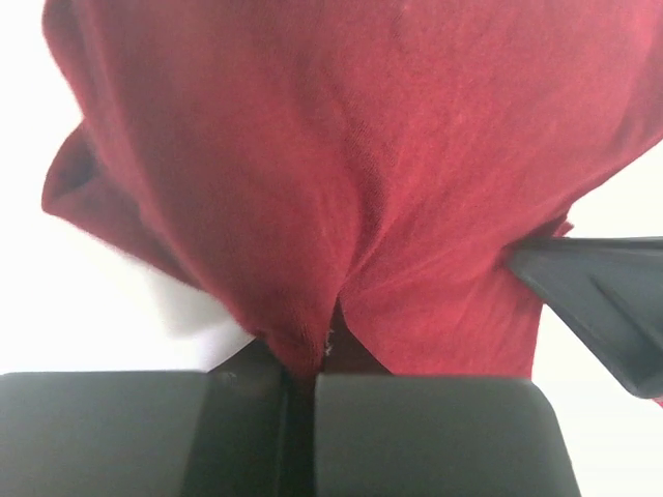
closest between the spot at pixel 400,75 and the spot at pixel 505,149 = spot at pixel 400,75
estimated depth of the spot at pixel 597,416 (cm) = 49.8
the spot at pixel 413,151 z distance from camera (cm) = 13.2
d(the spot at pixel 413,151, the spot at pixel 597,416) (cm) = 53.0
